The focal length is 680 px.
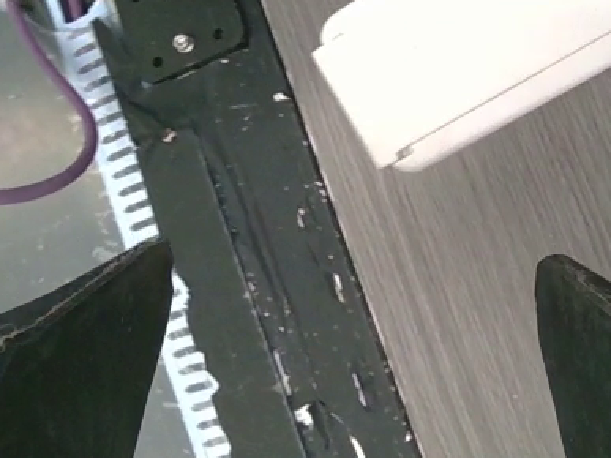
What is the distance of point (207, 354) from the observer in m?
0.40

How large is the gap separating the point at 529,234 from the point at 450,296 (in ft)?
0.17

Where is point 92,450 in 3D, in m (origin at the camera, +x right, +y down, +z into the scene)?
(-0.033, 0.035, 0.113)

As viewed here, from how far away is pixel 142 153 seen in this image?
403 millimetres

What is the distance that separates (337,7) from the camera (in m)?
0.36

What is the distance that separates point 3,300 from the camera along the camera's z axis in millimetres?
447

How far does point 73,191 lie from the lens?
0.42 metres

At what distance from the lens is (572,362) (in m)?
0.12

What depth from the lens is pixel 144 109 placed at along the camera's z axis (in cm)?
40.1

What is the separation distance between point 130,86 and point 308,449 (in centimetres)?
23.0

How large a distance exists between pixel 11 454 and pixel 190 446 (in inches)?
13.43

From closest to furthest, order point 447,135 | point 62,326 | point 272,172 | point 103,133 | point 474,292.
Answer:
point 62,326 < point 447,135 < point 474,292 < point 272,172 < point 103,133

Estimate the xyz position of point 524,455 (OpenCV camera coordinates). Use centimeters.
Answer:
(11.3, 11.6, 34.9)

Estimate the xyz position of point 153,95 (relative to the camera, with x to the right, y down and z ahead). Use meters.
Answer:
(-0.087, -0.077, 0.398)

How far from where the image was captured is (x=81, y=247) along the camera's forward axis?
424mm

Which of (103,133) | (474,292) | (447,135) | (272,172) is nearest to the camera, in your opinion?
(447,135)

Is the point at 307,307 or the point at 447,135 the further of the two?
the point at 307,307

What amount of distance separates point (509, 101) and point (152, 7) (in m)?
0.31

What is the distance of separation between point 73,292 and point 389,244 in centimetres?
26.3

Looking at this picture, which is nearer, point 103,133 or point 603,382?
point 603,382

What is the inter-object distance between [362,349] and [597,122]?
17.0 centimetres

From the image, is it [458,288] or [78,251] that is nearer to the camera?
[458,288]

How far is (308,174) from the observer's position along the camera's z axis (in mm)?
374
